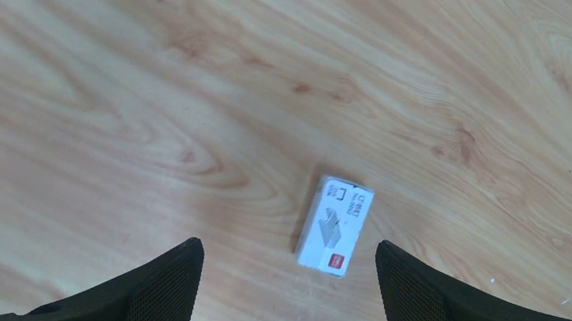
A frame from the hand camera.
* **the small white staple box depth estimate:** 8.2 inches.
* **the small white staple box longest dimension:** 2.2 inches.
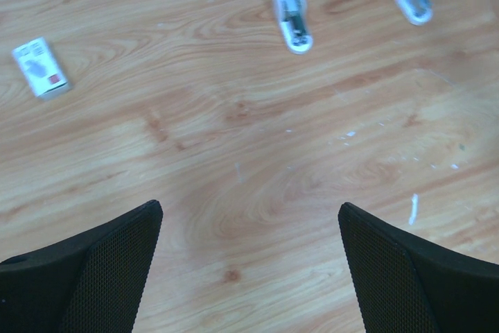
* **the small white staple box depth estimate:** 11.6 inches.
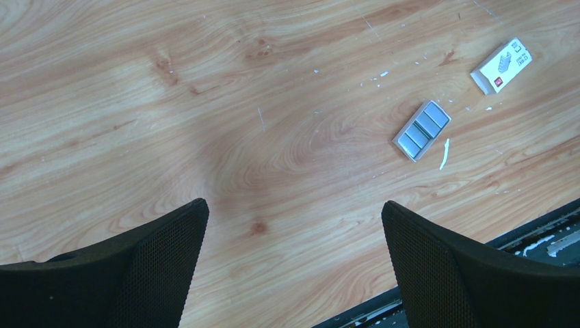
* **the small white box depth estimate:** 11.8 inches.
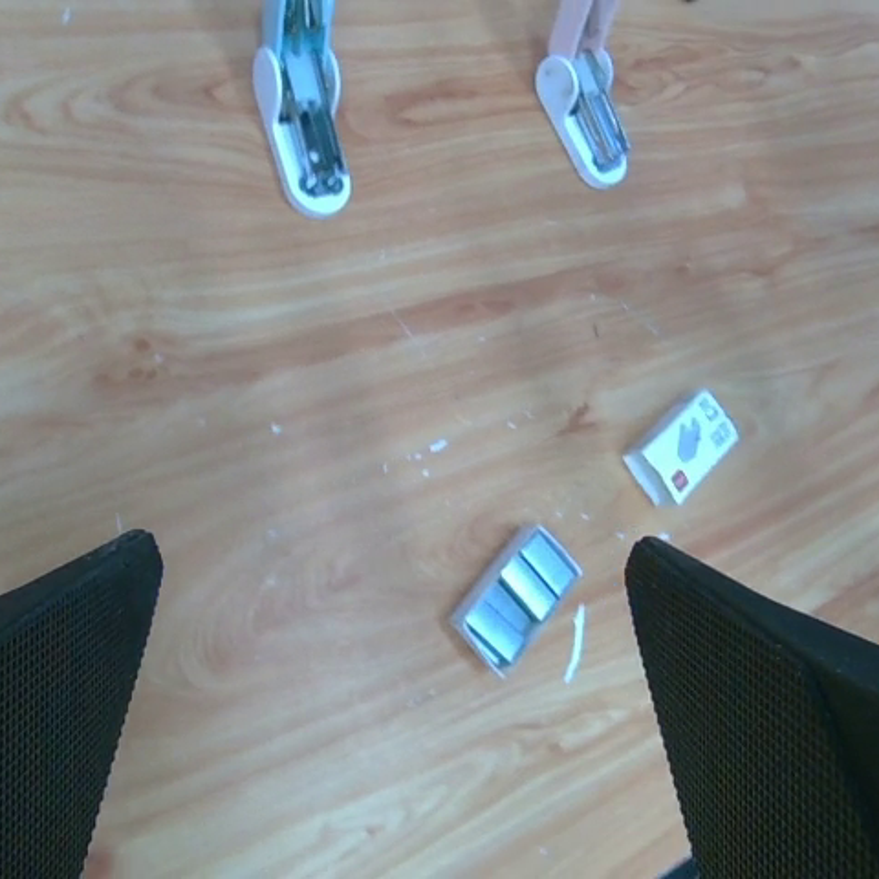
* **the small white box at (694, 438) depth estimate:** 14.7 inches.
